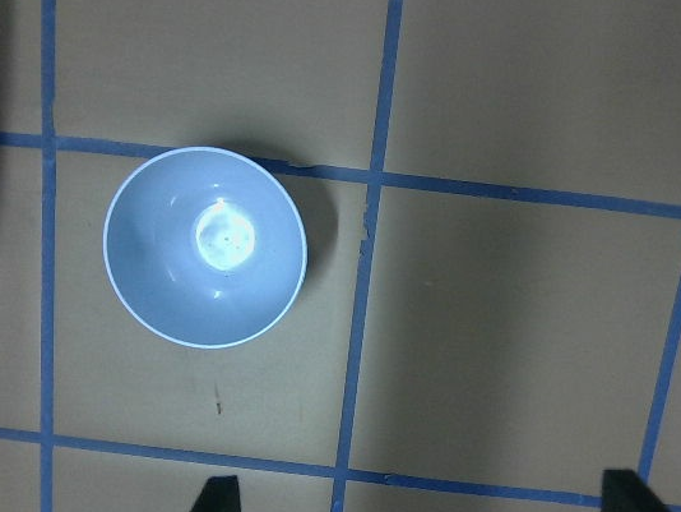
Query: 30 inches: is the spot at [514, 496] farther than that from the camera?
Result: no
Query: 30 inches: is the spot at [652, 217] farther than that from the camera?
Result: no
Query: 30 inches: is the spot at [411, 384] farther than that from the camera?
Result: no
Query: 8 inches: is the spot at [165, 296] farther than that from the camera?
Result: yes
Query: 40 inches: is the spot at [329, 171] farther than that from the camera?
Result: no
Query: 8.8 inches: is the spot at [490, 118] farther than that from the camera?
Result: yes
